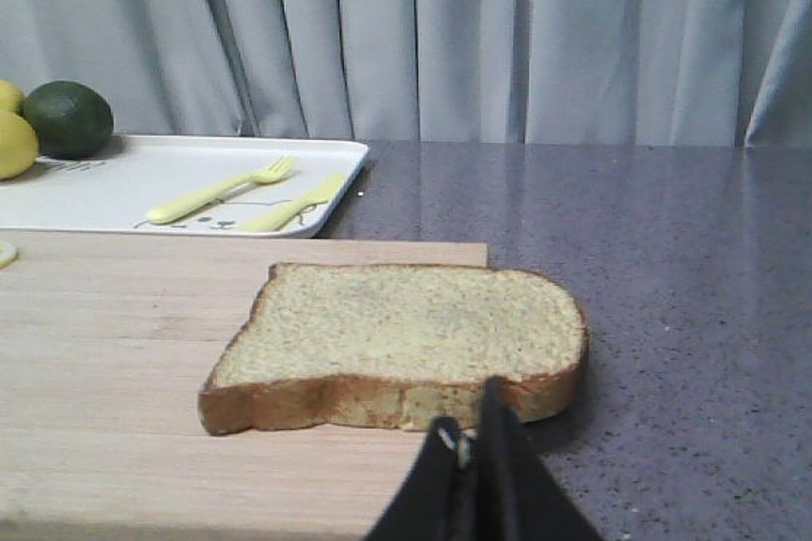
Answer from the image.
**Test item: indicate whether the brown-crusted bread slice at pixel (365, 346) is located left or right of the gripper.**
left

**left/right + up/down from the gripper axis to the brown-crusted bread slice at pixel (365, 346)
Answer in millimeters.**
left: 42; down: 54

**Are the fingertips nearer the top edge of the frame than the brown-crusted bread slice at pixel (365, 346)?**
no

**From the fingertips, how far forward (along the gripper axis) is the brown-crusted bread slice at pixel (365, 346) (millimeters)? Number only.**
153

